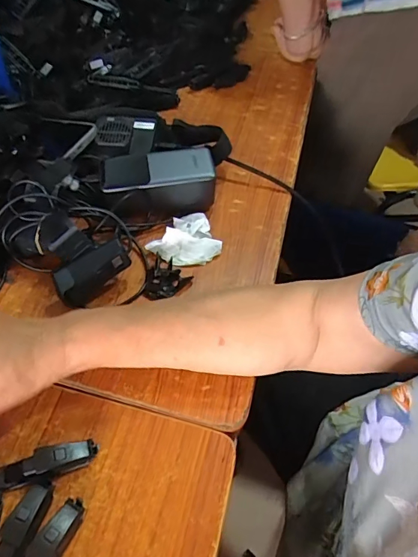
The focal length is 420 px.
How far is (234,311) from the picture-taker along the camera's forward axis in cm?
35.2

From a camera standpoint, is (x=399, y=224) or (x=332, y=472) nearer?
(x=332, y=472)

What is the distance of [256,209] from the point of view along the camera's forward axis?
522 millimetres

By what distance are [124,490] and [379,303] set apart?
0.234m

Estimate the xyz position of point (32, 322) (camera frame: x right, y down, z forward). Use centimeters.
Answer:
(-14.2, 3.6, 32.8)

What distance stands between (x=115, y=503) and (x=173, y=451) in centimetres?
5.8

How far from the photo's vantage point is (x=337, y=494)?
1.344 feet

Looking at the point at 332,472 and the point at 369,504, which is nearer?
the point at 369,504

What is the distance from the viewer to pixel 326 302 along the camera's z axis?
0.337 metres

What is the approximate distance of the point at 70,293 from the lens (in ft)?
1.267

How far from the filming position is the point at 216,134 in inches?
21.84

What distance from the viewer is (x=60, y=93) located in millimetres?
607

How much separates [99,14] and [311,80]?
0.364m

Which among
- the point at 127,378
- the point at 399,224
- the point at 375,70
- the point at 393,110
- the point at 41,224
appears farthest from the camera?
the point at 399,224

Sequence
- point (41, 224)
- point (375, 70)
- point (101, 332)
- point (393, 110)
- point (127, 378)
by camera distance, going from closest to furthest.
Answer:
point (101, 332) → point (127, 378) → point (41, 224) → point (375, 70) → point (393, 110)

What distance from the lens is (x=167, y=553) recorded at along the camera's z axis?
0.978ft

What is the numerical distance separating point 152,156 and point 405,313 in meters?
0.320

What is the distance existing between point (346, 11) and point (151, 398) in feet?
2.022

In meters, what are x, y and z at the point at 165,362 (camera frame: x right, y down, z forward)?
(-0.037, 0.070, 0.347)

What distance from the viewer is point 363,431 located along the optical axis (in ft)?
0.968

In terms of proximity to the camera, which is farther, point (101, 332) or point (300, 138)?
point (300, 138)

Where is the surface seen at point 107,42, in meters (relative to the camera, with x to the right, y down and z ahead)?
(-0.161, -0.370, 0.655)

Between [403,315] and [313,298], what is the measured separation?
0.081 metres
